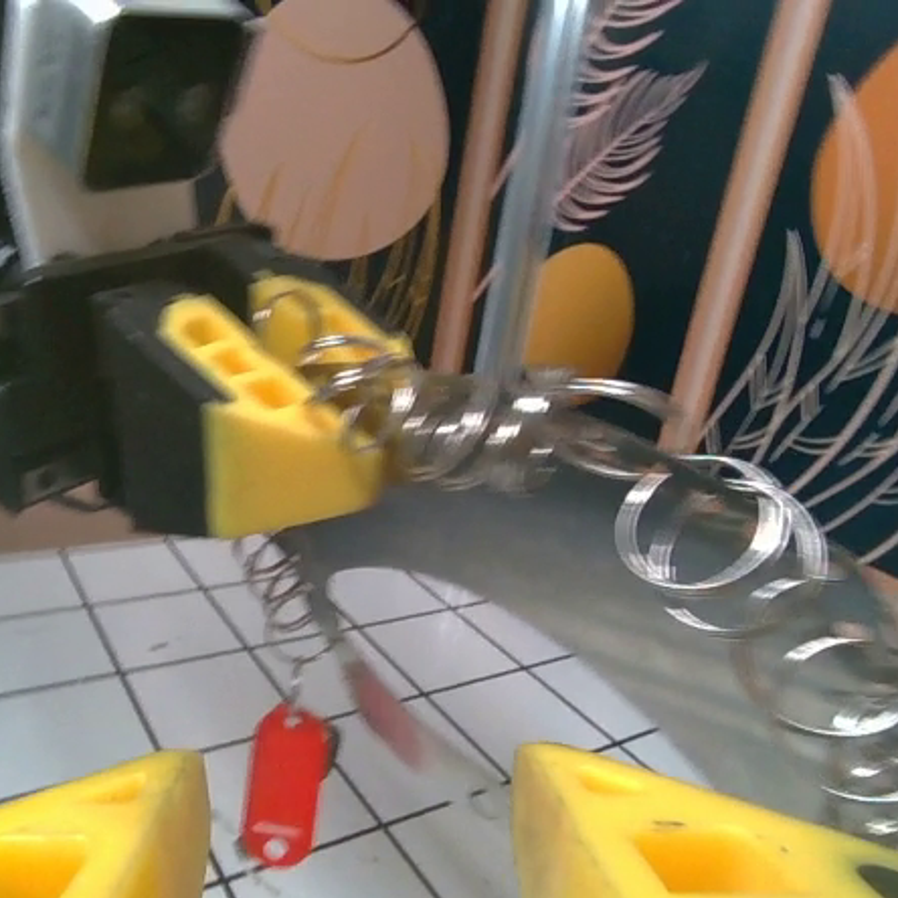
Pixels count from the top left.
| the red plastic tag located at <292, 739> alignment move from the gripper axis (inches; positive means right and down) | [-0.7, 3.7] |
